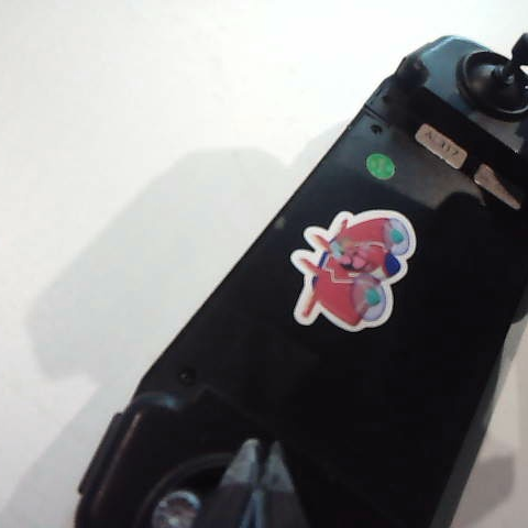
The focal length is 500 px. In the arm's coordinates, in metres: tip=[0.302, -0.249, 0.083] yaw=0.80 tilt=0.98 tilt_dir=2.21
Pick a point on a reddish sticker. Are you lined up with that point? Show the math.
Reddish sticker: at (351, 267)
Where the gripper would land, going straight down: (228, 480)
Offset right in the picture ~ 0.028 m
Offset up in the picture ~ 0.060 m
Picture right, in the arm's axes = (cos(yaw), sin(yaw)) = (cos(0.80), sin(0.80)) = (0.697, 0.717)
Picture up, in the arm's axes = (-sin(yaw), cos(yaw)) = (-0.717, 0.697)
Move = offset right * picture right + offset up * picture up = 0.028 * (0.697, 0.717) + 0.060 * (-0.717, 0.697) = (-0.024, 0.062) m
Goal = tip + move = (0.302, -0.249) + (-0.024, 0.062) = (0.278, -0.187) m
Distance to move = sqrt((-0.024)**2 + 0.062**2) = 0.066 m
Lined up (within 0.02 m)? 0.066 >= 0.02, so no
